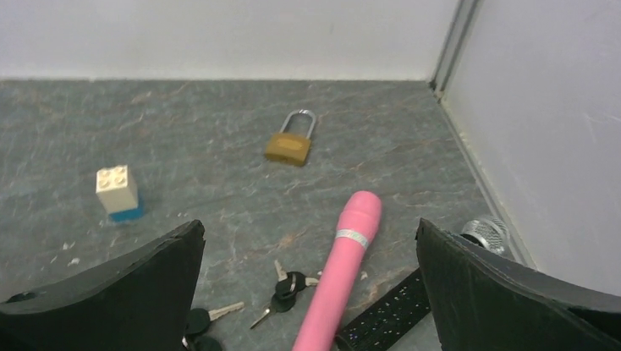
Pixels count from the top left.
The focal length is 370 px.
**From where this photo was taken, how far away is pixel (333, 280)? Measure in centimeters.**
Close to 35.8 cm.

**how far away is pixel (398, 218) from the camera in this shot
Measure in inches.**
Maybe 17.8 in.

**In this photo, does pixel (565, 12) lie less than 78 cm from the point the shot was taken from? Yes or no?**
yes

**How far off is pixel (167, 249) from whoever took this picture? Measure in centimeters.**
11.3 cm or so.

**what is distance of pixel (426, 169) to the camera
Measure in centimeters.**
51.5 cm or so.

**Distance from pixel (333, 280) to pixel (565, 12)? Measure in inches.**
My estimate is 15.6 in.

